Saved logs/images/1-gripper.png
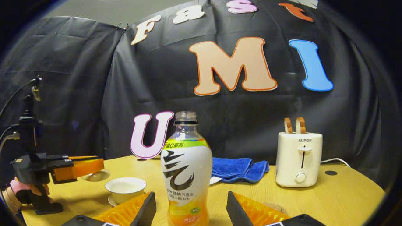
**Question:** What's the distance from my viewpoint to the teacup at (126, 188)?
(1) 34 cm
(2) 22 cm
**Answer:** (2) 22 cm

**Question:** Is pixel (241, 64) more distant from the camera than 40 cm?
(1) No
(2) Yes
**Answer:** (2) Yes

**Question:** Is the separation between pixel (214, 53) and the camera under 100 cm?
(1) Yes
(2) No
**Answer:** (1) Yes

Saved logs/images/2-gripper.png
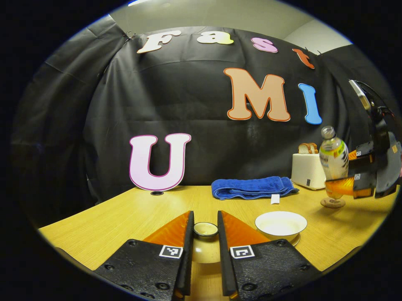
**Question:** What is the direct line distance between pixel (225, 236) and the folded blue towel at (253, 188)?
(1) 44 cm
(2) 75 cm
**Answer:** (1) 44 cm

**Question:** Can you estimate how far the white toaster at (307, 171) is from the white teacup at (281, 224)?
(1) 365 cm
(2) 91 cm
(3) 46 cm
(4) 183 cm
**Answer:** (3) 46 cm

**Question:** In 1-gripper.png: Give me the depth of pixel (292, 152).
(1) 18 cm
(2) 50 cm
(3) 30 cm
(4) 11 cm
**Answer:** (3) 30 cm

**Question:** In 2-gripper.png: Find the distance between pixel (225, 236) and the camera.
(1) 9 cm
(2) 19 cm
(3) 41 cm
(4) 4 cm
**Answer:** (1) 9 cm

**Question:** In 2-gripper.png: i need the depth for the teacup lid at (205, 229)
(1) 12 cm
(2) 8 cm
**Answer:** (1) 12 cm

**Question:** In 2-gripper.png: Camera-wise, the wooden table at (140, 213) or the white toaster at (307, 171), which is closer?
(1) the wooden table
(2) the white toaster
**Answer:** (1) the wooden table

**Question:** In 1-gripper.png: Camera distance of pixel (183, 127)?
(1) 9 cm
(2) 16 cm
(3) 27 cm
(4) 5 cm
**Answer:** (2) 16 cm

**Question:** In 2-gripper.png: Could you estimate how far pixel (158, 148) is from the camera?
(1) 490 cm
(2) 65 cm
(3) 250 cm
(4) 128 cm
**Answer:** (2) 65 cm

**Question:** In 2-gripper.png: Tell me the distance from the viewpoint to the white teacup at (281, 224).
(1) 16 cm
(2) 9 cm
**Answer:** (1) 16 cm

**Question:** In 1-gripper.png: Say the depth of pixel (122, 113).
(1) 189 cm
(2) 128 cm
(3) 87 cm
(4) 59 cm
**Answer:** (3) 87 cm

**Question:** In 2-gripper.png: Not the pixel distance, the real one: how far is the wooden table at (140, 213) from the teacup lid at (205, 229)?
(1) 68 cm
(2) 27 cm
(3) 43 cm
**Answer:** (2) 27 cm

